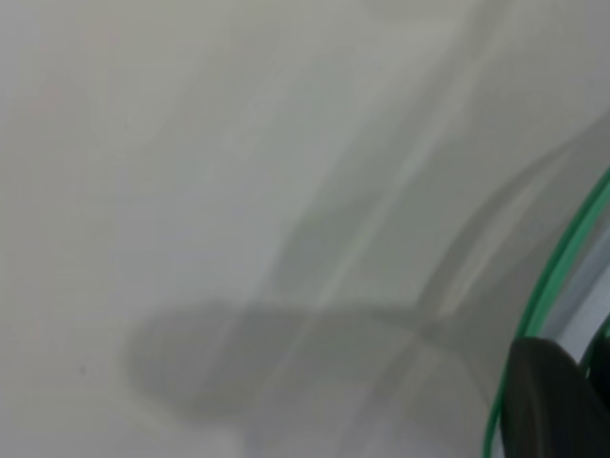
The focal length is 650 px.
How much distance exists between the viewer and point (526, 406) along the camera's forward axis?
100 millimetres

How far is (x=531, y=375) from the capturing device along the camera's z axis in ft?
0.35

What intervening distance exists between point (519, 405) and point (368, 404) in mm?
100

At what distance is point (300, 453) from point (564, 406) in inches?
4.67

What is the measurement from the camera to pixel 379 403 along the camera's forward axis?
0.20 m

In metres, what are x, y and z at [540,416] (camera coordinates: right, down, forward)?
(0.034, 0.027, 0.093)

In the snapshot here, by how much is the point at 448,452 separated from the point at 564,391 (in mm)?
107

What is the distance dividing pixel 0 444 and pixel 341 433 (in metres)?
0.10

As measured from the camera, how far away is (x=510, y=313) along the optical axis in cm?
20.4

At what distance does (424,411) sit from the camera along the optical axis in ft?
0.66

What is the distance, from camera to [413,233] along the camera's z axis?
207 millimetres

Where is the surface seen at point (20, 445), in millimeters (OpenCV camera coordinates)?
(-85, 65, 199)

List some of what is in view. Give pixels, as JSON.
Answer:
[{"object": "green strip", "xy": [567, 255]}]

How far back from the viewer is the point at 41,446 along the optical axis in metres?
0.20

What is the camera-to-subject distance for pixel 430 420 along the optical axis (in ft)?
0.66
